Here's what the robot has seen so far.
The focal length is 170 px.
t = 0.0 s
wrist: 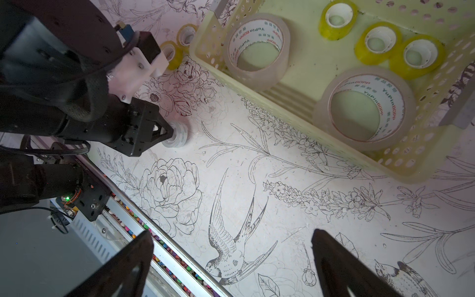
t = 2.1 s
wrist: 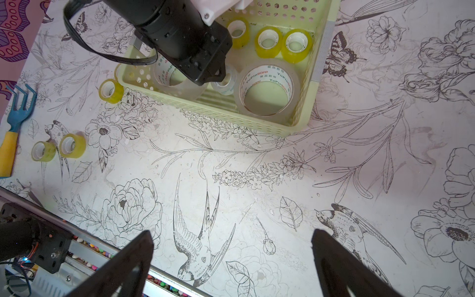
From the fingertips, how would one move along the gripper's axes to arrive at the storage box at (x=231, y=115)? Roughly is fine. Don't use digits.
left by zero centimetres, up by two centimetres, forward by fifteen centimetres
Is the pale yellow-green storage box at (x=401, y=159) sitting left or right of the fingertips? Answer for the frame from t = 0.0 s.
right
